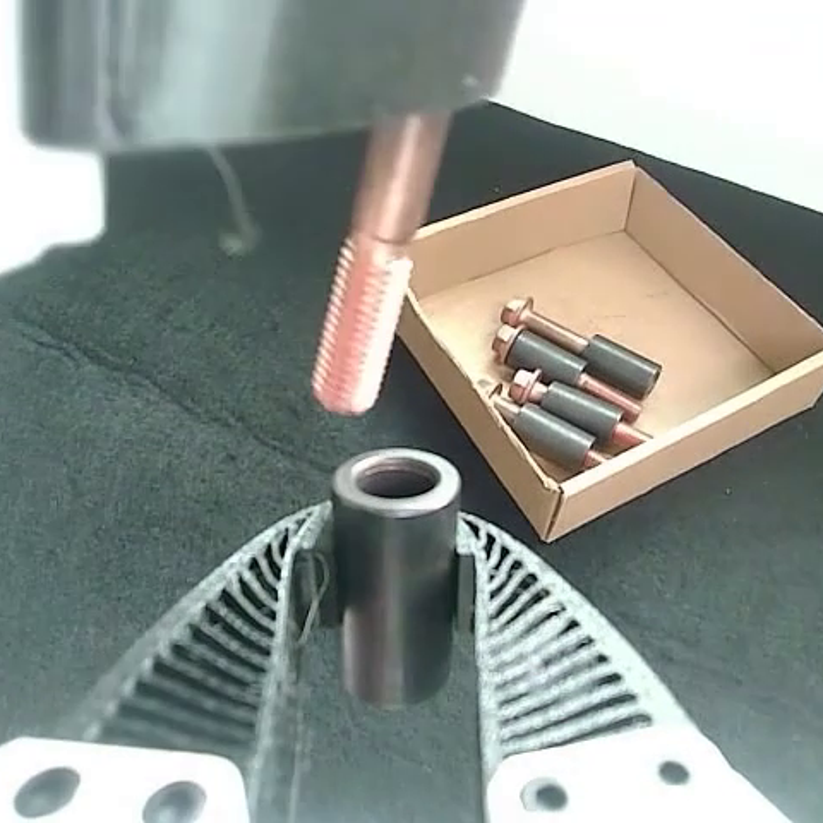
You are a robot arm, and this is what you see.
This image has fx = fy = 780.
Do you know how wide the upright sleeve @ x=395, y=592 is?
(1) 81 mm (2) 20 mm (3) 41 mm
(2)
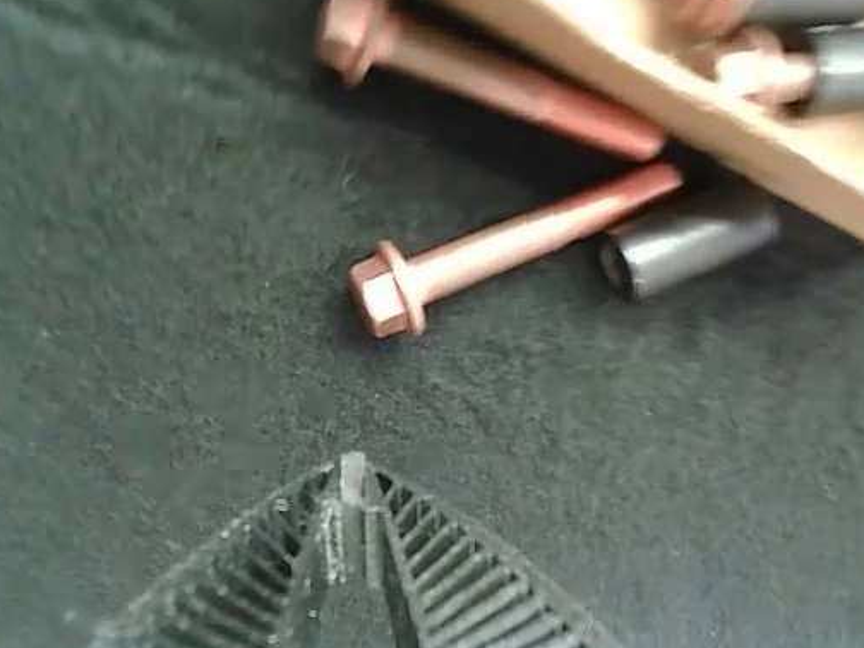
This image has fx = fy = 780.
Do you know how wide the dark sleeve @ x=693, y=242 is? A rough figure will do.
18 mm.
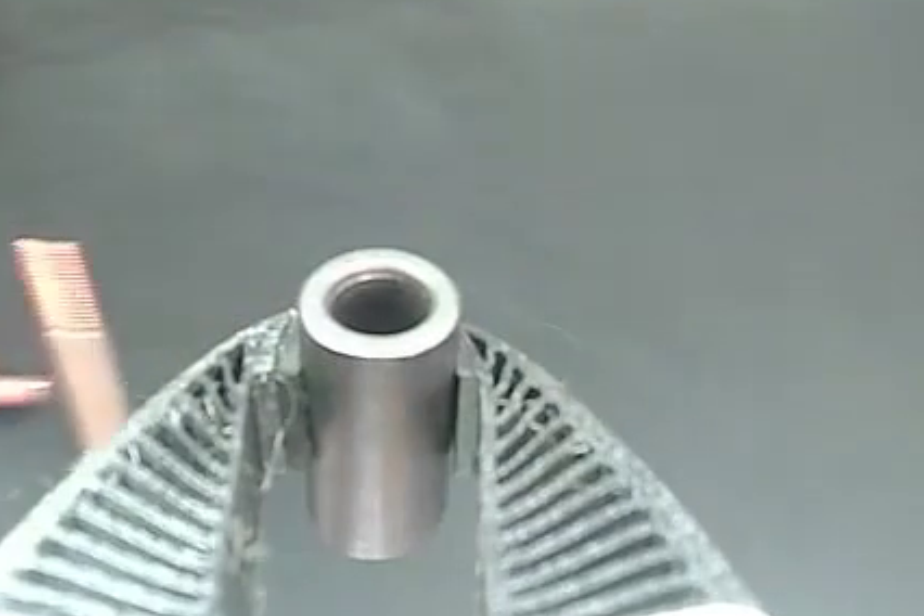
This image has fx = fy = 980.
Do you know how wide the short grey metal sleeve @ x=380, y=439 is? A rough figure will do.
19 mm.
